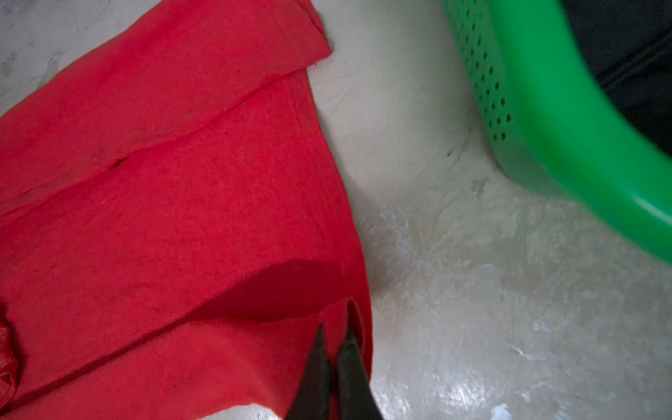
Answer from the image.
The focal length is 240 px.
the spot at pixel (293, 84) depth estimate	17.3 centimeters.
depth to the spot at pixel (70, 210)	20.3 centimeters.
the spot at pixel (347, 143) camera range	16.3 centimeters.
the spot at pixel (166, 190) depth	18.5 centimeters.
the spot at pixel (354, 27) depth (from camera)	17.2 centimeters.
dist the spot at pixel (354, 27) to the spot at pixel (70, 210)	27.5 centimeters.
